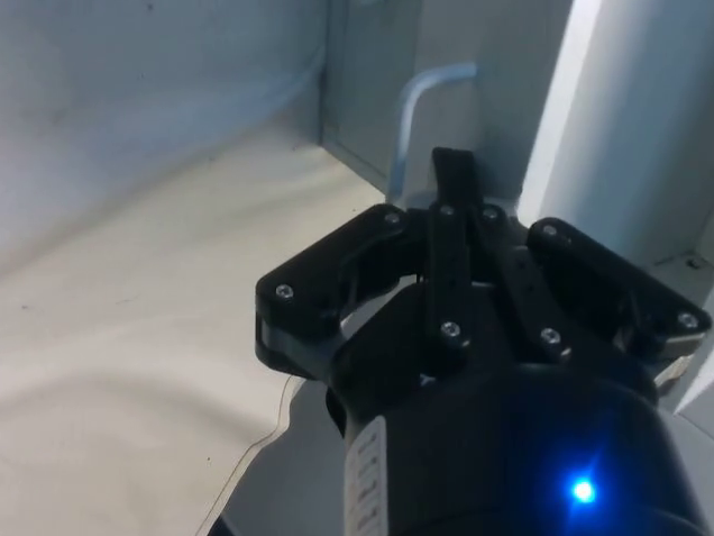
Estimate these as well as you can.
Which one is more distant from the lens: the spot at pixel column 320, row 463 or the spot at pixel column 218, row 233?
The spot at pixel column 320, row 463.

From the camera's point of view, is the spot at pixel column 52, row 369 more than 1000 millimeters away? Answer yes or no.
No.

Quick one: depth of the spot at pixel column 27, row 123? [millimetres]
413 millimeters.

